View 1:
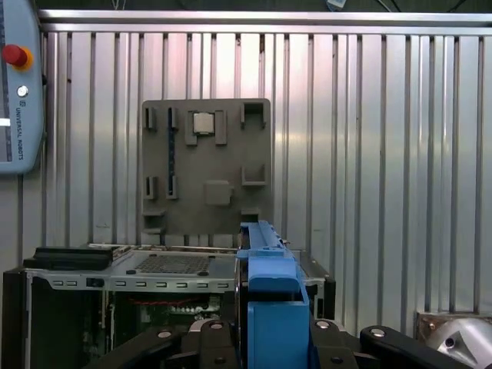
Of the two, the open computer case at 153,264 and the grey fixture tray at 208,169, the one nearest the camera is the open computer case.
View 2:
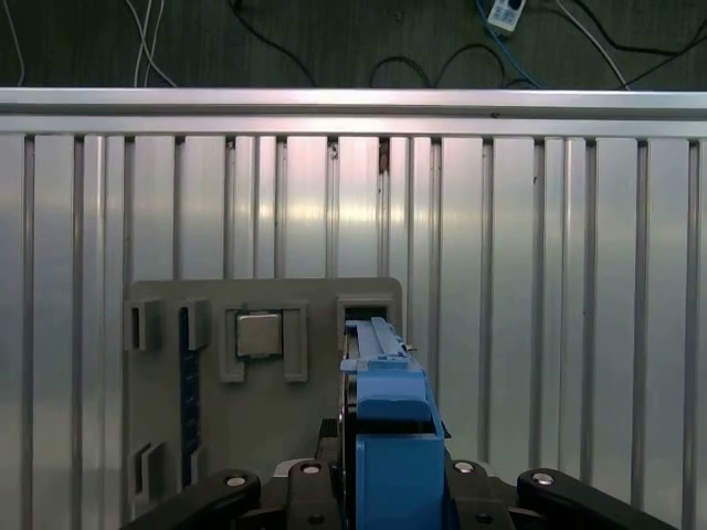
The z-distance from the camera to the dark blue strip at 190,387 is 32 cm.
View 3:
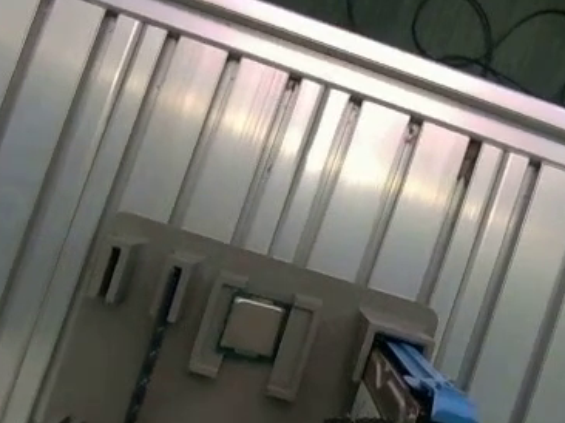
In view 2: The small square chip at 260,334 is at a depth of 32 cm.
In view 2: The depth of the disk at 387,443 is 11 cm.
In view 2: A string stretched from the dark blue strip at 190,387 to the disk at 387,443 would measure 25 cm.
